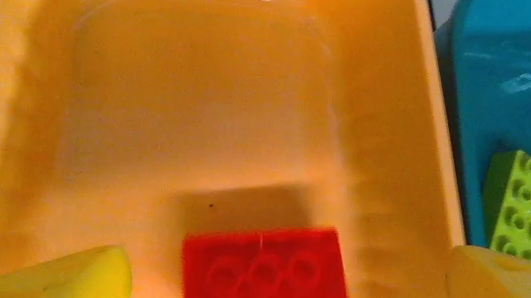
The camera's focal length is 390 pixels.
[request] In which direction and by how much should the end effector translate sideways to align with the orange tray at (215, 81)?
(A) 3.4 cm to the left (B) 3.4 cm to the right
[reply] A
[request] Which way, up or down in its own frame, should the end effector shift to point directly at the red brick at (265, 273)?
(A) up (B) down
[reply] B
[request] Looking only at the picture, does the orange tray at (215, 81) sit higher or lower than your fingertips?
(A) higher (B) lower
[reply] A
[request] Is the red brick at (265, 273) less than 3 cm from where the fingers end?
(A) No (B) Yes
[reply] A
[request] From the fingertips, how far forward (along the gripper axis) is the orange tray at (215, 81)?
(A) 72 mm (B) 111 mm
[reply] B
